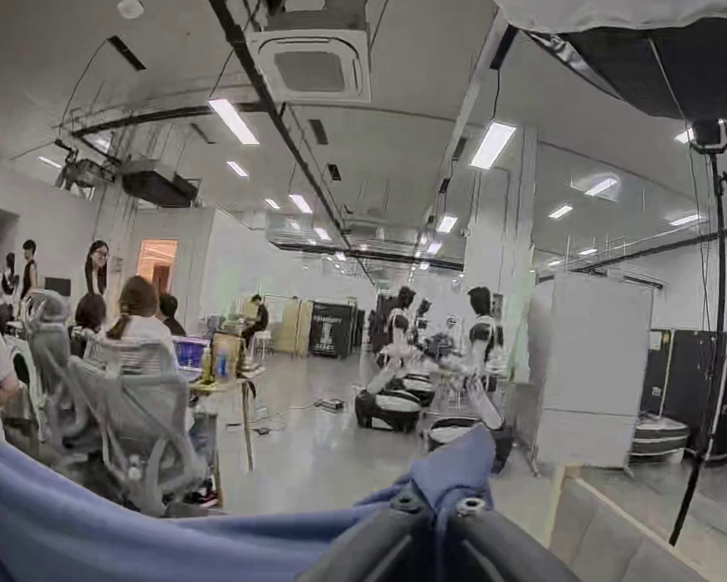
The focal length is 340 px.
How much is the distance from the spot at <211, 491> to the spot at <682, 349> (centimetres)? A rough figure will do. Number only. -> 452
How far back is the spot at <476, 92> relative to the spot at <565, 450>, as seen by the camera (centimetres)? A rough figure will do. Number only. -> 142
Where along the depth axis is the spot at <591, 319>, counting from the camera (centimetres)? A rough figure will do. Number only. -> 238
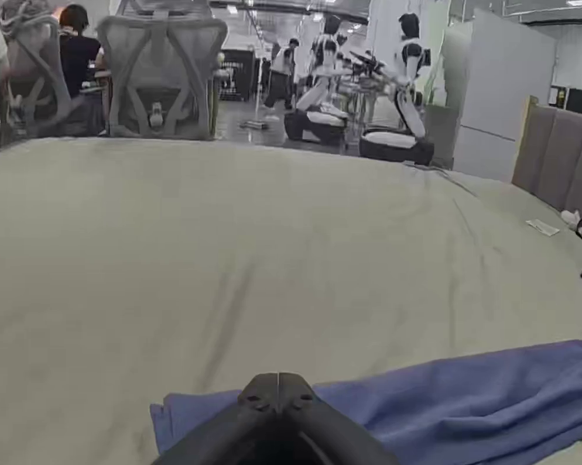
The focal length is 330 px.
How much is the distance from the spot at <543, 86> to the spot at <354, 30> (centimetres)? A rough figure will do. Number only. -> 452
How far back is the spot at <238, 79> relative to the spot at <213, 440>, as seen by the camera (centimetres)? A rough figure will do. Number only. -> 630
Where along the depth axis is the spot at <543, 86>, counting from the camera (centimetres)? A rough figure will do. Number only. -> 254
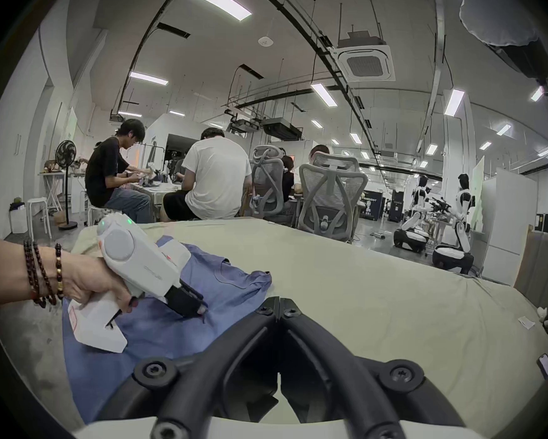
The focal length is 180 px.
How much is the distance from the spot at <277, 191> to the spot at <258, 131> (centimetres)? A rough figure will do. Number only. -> 673
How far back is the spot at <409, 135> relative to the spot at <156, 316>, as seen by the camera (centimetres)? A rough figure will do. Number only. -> 488
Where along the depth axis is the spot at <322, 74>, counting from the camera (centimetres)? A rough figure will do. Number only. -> 371
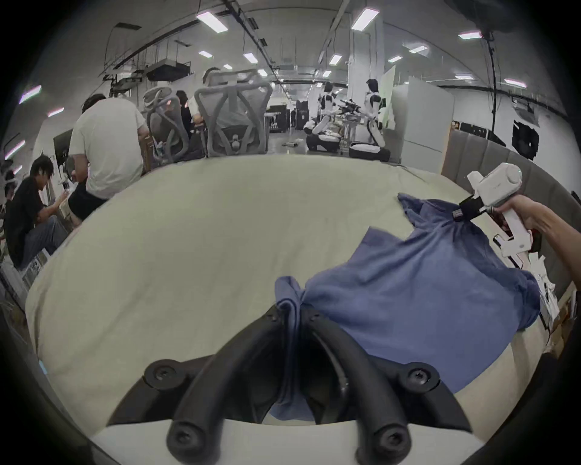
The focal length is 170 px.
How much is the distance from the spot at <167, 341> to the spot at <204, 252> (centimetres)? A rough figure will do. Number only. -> 16
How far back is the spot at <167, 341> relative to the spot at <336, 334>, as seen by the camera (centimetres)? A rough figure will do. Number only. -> 7
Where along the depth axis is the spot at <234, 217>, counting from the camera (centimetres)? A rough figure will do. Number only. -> 36
